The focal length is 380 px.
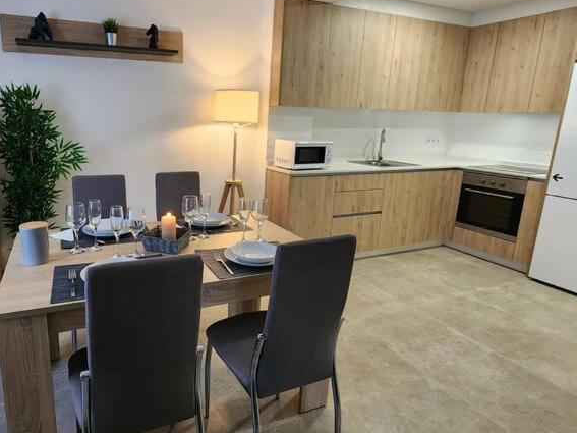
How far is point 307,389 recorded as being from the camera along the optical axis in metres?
1.97

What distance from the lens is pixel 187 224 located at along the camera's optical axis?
2053mm

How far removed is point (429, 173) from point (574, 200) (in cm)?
118

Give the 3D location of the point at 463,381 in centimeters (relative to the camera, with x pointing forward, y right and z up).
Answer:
(243, 95, -93)

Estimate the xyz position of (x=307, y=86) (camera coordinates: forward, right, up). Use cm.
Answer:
(372, 15, 126)

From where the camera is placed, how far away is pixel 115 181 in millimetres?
2313

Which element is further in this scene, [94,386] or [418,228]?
[418,228]

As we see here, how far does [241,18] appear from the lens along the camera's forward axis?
356cm

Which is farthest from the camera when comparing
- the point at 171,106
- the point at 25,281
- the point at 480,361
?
the point at 171,106

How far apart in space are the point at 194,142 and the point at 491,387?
2.84 metres

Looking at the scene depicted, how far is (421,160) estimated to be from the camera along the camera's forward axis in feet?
16.7

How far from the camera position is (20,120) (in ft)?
7.99

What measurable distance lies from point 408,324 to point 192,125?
2.45m

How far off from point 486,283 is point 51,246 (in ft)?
12.0

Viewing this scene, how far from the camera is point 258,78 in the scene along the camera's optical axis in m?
3.79

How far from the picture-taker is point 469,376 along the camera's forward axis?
2487 millimetres

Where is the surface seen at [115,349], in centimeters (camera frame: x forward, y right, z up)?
(108, -52, -40)

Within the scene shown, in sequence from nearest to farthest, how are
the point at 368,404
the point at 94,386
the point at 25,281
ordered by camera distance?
the point at 94,386, the point at 25,281, the point at 368,404

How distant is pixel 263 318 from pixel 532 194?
3.19 m

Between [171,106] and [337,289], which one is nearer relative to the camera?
[337,289]

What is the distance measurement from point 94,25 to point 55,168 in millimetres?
1215

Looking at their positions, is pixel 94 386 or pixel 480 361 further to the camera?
pixel 480 361

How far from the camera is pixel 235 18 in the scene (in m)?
3.53
